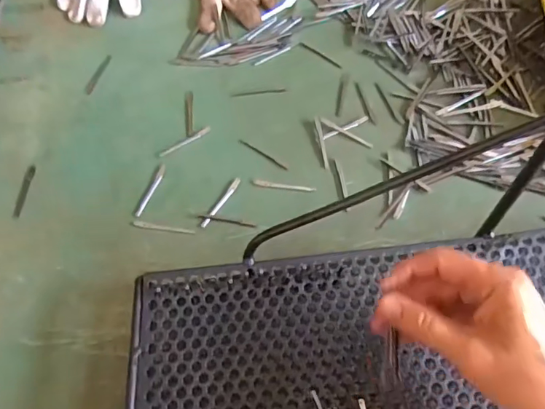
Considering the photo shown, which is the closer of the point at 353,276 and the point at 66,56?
the point at 353,276

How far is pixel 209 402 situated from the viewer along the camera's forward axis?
0.356 meters

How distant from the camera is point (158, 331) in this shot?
0.383 m

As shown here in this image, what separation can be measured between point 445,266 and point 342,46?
15.67 inches

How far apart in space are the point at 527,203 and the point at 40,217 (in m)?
0.514

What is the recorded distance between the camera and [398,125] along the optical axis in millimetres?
544

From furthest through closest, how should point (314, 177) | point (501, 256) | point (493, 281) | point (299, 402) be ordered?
point (314, 177) > point (501, 256) > point (299, 402) > point (493, 281)

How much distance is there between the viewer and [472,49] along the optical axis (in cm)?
58.6

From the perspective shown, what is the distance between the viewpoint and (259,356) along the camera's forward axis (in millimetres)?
371

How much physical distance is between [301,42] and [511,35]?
266mm

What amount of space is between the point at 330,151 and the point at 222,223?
0.145 meters

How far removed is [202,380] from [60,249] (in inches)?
9.07

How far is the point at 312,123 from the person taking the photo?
1.811 feet

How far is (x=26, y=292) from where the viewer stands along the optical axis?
474 mm

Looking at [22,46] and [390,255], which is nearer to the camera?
[390,255]

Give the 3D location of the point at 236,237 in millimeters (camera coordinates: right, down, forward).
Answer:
(-37, 34, 488)

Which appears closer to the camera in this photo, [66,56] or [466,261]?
[466,261]

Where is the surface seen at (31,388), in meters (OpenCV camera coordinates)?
(-0.214, 0.164, 0.427)

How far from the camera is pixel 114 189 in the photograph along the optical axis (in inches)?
20.50

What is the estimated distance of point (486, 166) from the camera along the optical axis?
1.663ft

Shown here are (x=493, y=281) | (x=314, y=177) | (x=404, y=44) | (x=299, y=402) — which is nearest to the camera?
(x=493, y=281)

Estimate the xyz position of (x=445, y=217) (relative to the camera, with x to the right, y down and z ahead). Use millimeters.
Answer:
(177, 13, 485)

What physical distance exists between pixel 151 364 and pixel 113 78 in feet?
1.259
